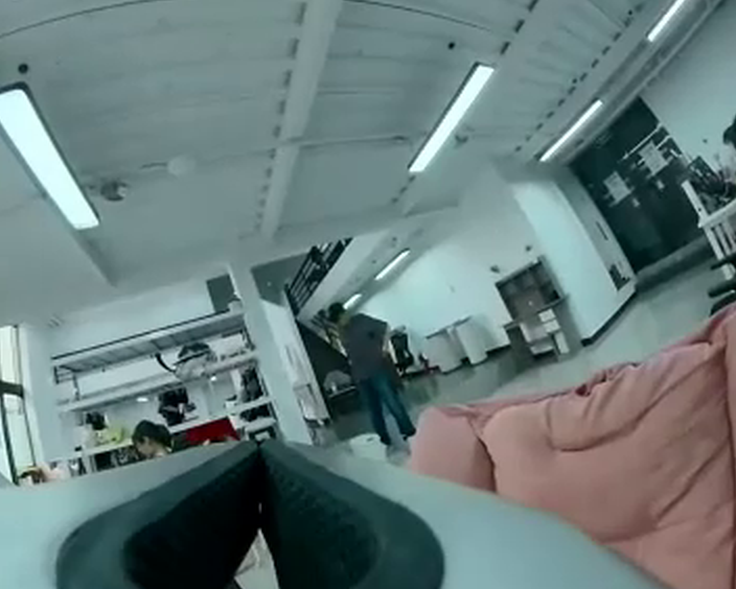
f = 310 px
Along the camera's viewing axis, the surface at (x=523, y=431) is 0.49m out.
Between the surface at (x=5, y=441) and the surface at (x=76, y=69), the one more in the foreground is the surface at (x=76, y=69).
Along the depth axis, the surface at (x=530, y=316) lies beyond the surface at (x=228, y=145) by 2.40m.
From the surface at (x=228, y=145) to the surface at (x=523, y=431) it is 2.63m.
